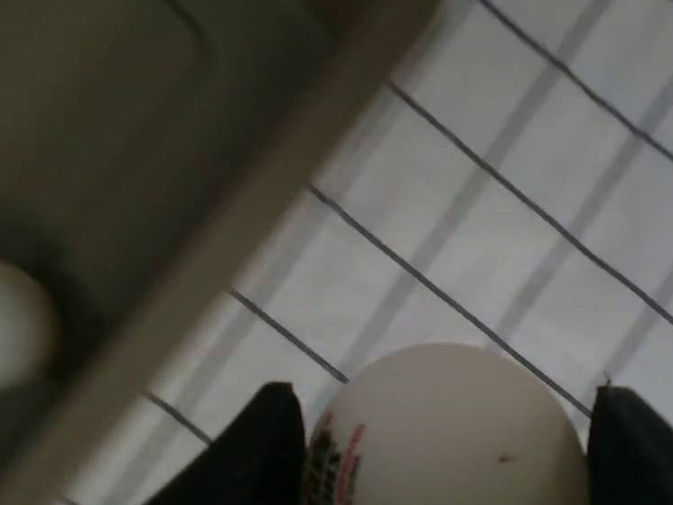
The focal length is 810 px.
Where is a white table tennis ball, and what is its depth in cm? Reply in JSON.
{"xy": [447, 469], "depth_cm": 9.8}
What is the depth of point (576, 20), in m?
0.300
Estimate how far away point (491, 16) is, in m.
0.297
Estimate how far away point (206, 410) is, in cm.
29.3
